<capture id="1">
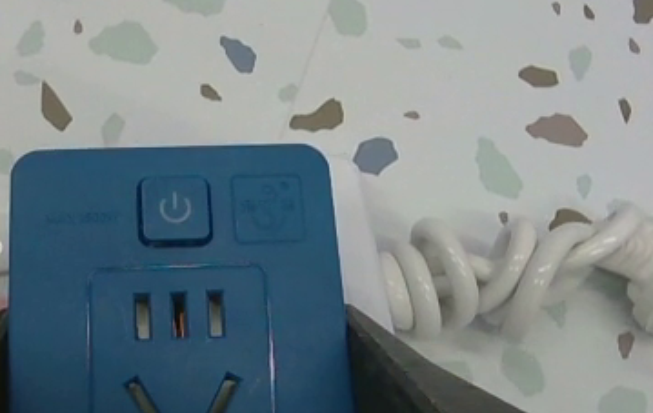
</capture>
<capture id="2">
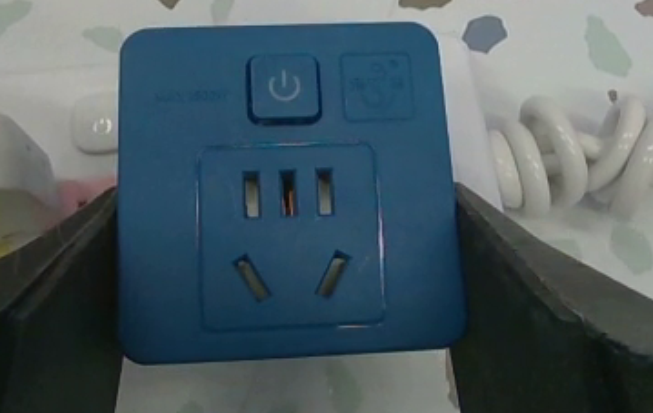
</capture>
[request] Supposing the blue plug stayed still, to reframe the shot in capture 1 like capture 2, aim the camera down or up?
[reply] down
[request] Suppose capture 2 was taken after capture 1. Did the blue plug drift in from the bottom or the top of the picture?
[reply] the bottom
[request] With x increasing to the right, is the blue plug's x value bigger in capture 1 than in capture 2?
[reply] no
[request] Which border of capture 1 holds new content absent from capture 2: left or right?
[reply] right
